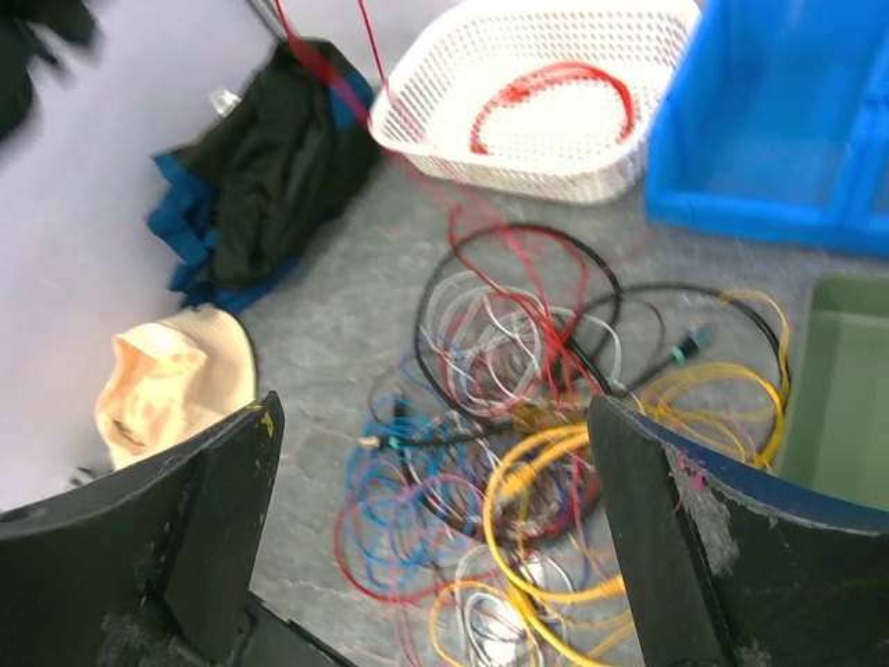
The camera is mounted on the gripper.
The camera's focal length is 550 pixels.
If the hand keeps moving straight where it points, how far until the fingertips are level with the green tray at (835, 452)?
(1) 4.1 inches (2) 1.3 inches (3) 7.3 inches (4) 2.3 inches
1

